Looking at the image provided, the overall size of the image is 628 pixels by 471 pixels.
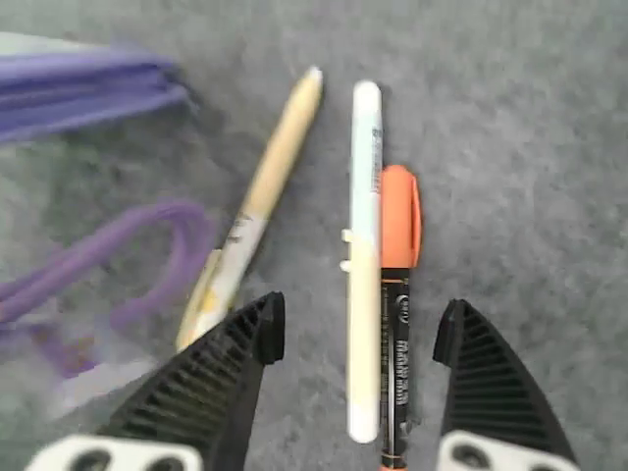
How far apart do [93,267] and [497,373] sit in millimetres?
171

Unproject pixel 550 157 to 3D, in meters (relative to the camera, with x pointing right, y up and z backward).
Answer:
(0.096, 0.033, -0.187)

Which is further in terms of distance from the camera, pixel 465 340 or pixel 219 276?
pixel 219 276

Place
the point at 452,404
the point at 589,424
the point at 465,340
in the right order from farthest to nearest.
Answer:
the point at 589,424
the point at 465,340
the point at 452,404

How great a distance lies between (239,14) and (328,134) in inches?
2.96

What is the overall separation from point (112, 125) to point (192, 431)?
0.169m

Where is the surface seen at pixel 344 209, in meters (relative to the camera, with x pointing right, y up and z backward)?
(0.009, 0.011, -0.191)

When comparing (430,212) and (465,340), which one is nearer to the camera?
(465,340)

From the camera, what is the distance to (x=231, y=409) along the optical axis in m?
0.087

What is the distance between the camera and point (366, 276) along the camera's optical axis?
0.174 m

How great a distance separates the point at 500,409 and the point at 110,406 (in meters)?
0.164

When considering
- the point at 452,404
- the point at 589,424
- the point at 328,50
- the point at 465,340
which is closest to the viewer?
the point at 452,404

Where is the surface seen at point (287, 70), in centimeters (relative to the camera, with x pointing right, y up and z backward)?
(-1.6, 7.6, -20.4)

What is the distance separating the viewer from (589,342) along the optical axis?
174 mm

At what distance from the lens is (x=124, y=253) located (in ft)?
0.639

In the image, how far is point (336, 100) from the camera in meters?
0.200

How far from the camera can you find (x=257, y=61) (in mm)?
207

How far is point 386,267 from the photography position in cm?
17.6

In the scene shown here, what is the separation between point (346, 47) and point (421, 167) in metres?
0.066

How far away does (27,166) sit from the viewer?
0.671ft

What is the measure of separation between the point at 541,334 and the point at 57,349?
20.2cm

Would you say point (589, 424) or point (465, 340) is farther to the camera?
point (589, 424)

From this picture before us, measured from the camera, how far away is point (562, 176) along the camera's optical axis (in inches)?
7.29
